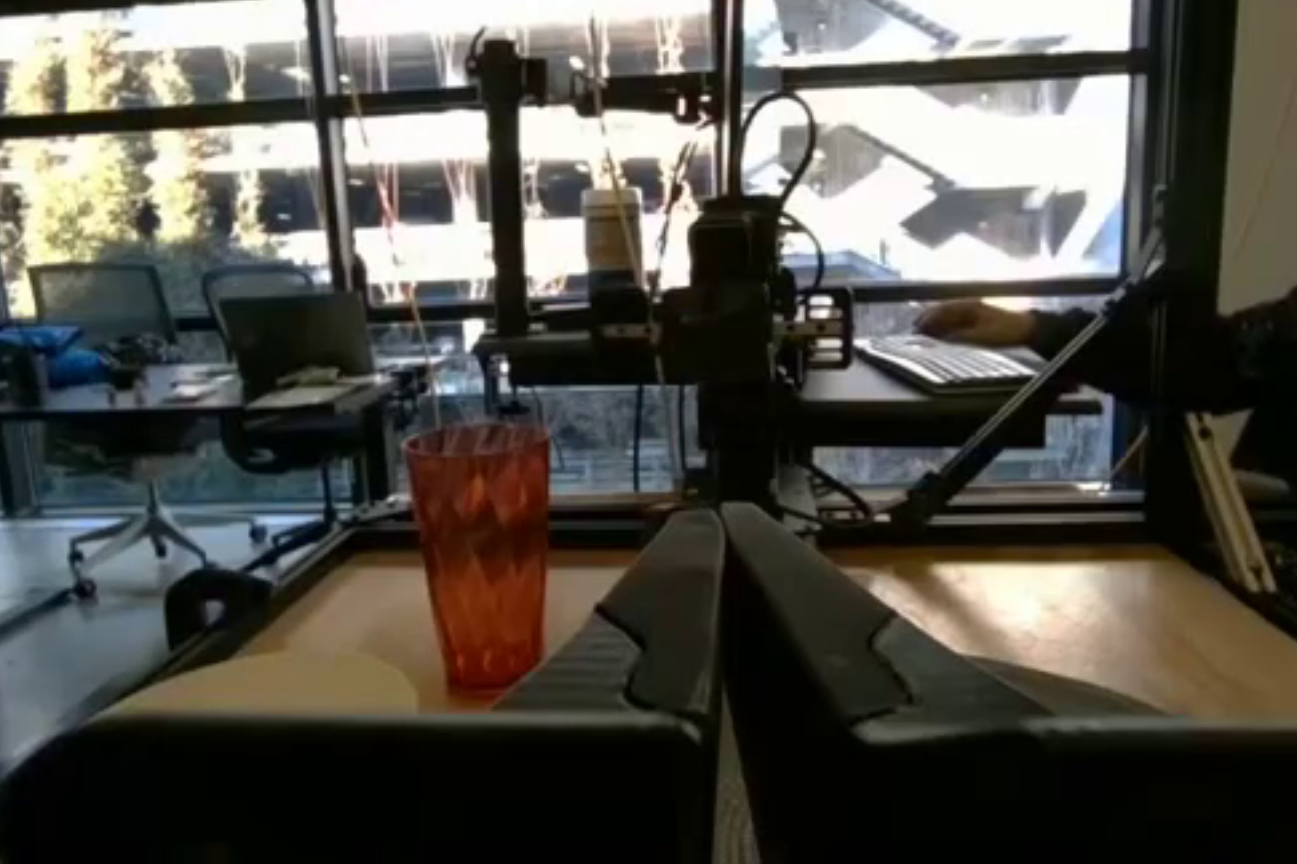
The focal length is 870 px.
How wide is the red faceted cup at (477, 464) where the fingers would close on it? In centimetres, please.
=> 7.4
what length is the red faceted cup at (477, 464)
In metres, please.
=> 0.163
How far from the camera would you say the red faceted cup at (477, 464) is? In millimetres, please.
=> 501
